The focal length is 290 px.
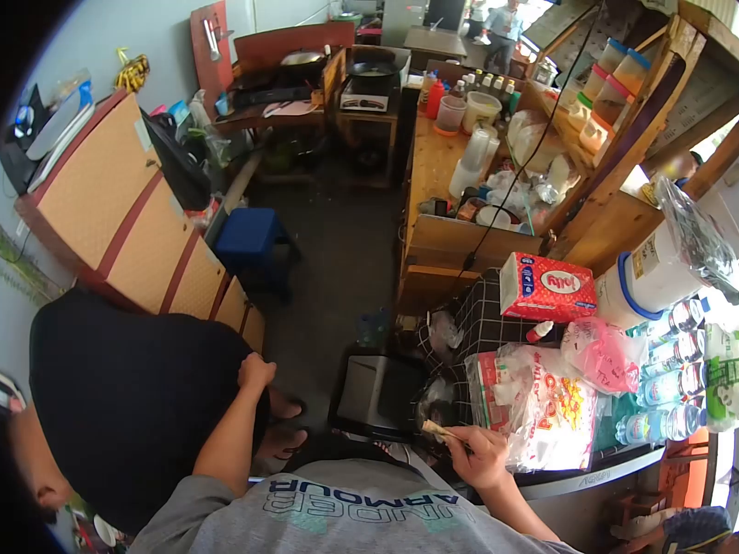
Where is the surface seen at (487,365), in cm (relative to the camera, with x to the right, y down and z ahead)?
(20.2, 15.4, 44.8)

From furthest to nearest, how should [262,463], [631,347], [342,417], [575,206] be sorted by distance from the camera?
[262,463]
[342,417]
[575,206]
[631,347]

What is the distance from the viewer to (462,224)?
57.9 cm

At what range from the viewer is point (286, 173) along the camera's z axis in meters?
2.02

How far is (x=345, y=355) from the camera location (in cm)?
102.0

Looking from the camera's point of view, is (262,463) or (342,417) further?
(262,463)

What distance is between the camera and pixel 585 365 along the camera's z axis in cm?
37.7

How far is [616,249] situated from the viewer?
58.4 cm

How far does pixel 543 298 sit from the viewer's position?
0.42 m

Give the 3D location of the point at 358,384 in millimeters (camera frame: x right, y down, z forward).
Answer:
(-46, 363, 923)

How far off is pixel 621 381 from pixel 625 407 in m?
0.13

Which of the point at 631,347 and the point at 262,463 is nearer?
the point at 631,347

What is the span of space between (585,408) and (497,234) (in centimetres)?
41.6

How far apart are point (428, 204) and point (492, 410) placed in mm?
700

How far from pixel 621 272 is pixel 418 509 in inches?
19.68

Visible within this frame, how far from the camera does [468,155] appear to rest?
2.801ft

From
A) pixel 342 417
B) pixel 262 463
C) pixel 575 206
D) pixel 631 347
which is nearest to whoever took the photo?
pixel 631 347

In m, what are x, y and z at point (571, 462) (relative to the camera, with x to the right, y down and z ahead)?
(0.339, 0.328, 0.321)

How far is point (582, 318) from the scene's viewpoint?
0.43 meters

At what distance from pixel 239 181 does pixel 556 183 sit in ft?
6.34

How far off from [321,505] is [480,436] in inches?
8.64

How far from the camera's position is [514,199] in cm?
75.1

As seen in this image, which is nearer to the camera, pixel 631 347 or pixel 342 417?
pixel 631 347
